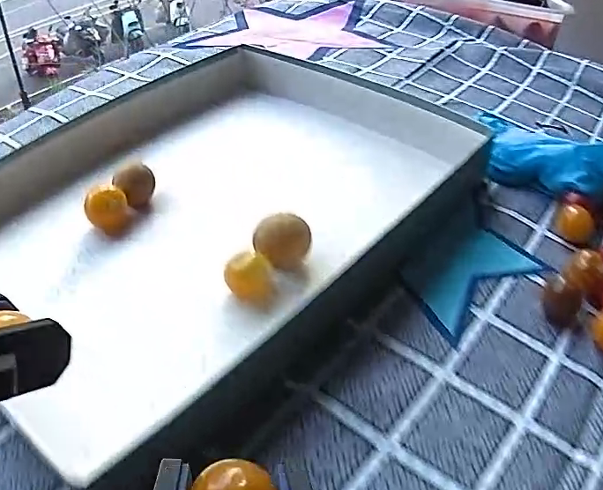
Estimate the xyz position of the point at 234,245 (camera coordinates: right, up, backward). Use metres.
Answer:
(-0.033, 0.000, -0.263)

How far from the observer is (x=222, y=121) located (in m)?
0.364

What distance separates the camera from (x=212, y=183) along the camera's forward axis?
30.5 cm

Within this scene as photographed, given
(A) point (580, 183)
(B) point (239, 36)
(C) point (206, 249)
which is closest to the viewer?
(C) point (206, 249)

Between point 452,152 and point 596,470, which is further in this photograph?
point 452,152

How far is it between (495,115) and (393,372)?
0.877ft

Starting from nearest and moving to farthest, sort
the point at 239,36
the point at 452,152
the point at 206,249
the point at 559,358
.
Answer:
the point at 559,358 < the point at 206,249 < the point at 452,152 < the point at 239,36

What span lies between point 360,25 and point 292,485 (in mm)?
533

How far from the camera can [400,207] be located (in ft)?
0.957

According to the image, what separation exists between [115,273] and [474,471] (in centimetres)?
18.1

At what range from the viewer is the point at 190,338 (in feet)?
0.718

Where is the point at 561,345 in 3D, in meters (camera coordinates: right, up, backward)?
(0.119, -0.041, -0.224)

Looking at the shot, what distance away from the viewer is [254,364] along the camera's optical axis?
0.184 m

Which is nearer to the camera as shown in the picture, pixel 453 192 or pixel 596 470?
pixel 596 470

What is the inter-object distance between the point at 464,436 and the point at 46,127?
35.3 cm

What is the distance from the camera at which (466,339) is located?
22.6 centimetres

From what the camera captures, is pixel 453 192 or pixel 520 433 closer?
pixel 520 433

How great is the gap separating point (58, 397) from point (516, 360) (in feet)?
0.629

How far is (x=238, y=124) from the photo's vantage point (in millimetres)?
362

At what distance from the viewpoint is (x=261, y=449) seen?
0.599ft

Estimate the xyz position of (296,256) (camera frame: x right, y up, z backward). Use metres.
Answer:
(-0.002, -0.005, -0.242)

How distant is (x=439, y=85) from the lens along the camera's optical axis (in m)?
0.431

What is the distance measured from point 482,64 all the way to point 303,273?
0.337m
